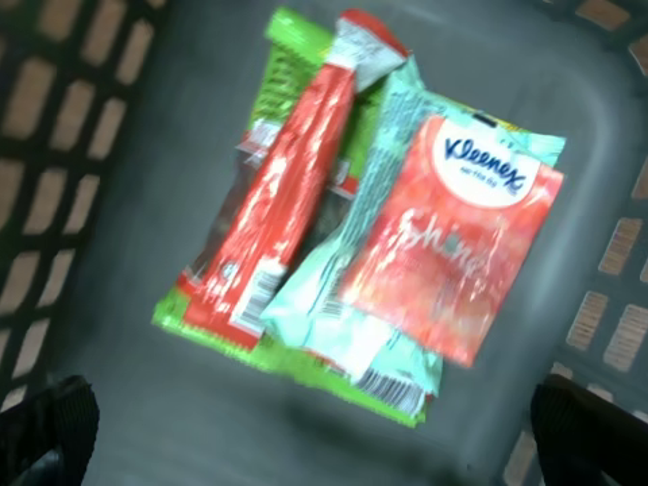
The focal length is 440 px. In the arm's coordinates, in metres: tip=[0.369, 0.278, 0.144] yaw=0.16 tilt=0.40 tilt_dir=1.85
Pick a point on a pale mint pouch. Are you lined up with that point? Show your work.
Pale mint pouch: at (317, 324)
Going straight down, the gripper lands at: (323, 316)
Offset right in the picture ≈ -0.002 m
Offset up in the picture ≈ -0.004 m
Picture right, in the arm's axes = (cos(yaw), sin(yaw)) = (cos(0.16), sin(0.16)) = (0.987, 0.159)
Picture up, in the arm's axes = (-sin(yaw), cos(yaw)) = (-0.159, 0.987)
Move = offset right × picture right + offset up × picture up = -0.002 × (0.987, 0.159) + (-0.004) × (-0.159, 0.987) = (-0.001, -0.004) m
New position = tip + move = (0.369, 0.278) + (-0.001, -0.004) = (0.368, 0.274) m
Distance to move = √((-0.001)² + (-0.004)²) = 0.004 m
Lined up (within 0.02 m)? 0.004 < 0.02, so yes
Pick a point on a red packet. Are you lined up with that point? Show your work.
Red packet: at (431, 276)
Going straight down, the gripper lands at: (323, 316)
Offset right in the picture ≈ 0.037 m
Offset up in the picture ≈ 0.020 m
Picture right, in the arm's axes = (cos(yaw), sin(yaw)) = (cos(0.16), sin(0.16)) = (0.987, 0.159)
Picture up, in the arm's axes = (-sin(yaw), cos(yaw)) = (-0.159, 0.987)
Move = offset right × picture right + offset up × picture up = 0.037 × (0.987, 0.159) + 0.020 × (-0.159, 0.987) = (0.033, 0.026) m
New position = tip + move = (0.369, 0.278) + (0.033, 0.026) = (0.402, 0.304) m
Distance to move = √(0.033² + 0.026²) = 0.042 m
Lined up (within 0.02 m)? 0.042 ≥ 0.02, so no
